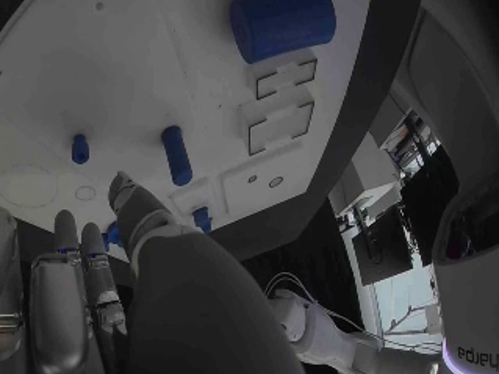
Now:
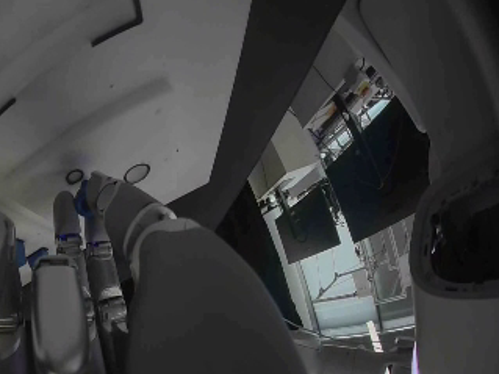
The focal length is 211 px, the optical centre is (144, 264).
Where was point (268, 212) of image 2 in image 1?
[346, 230]
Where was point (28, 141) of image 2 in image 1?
[245, 160]
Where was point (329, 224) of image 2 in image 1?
[404, 248]
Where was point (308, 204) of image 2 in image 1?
[385, 224]
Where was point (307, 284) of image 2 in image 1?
[379, 310]
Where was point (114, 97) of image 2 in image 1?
[282, 149]
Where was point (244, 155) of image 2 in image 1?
[329, 177]
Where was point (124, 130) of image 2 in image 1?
[279, 162]
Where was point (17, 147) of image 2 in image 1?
[240, 162]
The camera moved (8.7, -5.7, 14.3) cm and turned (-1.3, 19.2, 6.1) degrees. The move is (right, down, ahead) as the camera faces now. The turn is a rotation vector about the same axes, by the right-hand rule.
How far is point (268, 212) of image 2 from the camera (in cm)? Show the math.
Match in image 1: (346, 230)
Lens distortion: too large to triangulate
Depth ≈ 235.9 cm
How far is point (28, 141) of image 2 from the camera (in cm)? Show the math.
Match in image 1: (245, 160)
Lens distortion: too large to triangulate
Depth ≈ 9.2 cm
